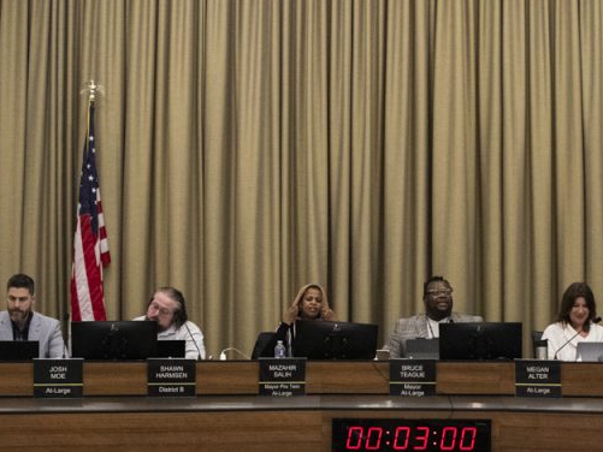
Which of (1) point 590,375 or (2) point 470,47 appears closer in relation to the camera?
(1) point 590,375

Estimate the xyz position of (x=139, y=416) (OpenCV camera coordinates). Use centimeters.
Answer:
(-79, 94, 522)

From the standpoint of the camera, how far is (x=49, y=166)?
806 cm

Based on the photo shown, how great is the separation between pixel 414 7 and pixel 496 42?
0.65 metres

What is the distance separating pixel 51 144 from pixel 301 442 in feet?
12.3

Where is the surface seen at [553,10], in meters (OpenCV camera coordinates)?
(1.80, -1.54, 7.62)

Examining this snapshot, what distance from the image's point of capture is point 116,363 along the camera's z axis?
5.29 m

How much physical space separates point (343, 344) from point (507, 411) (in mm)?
893

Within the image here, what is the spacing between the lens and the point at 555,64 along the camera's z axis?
755 cm

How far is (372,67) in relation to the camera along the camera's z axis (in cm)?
775

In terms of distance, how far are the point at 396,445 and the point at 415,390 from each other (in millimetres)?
289

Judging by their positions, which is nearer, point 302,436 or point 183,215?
point 302,436

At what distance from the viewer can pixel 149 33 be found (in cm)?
800

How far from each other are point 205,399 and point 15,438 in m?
0.91

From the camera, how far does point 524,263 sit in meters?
7.47

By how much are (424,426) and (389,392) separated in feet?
0.81

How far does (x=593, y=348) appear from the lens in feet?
17.2

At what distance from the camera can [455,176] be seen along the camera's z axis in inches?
295

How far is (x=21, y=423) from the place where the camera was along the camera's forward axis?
5.18 meters

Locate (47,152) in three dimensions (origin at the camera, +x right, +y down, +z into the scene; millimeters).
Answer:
(-1850, -529, 8086)

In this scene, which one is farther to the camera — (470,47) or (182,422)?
(470,47)
